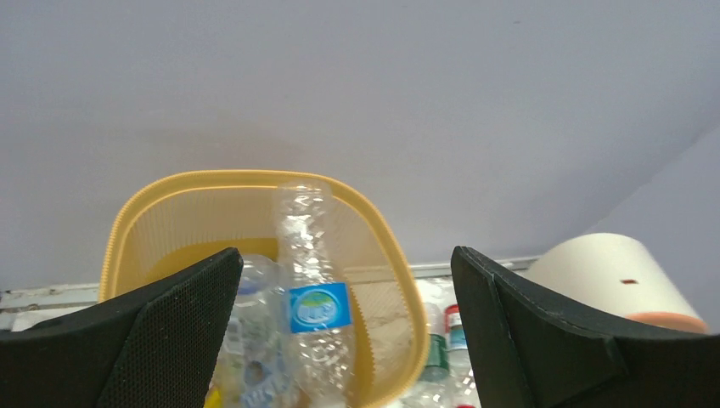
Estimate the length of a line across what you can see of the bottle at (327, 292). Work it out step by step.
Real size ≈ 5.2 cm
Opposite edges: (290, 298), (348, 289)
Size in the image = √((348 - 290)² + (298 - 289)²) = 59 px
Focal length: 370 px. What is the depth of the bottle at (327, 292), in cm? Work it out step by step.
Distance = focal length · real size / size in the image = 370 · 5.2 / 59 = 32.6 cm
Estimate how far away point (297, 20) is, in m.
0.335
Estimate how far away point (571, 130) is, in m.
0.583
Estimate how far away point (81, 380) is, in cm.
6.4
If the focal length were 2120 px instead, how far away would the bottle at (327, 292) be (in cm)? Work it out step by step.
Distance = focal length · real size / size in the image = 2120 · 5.2 / 59 = 186.8 cm
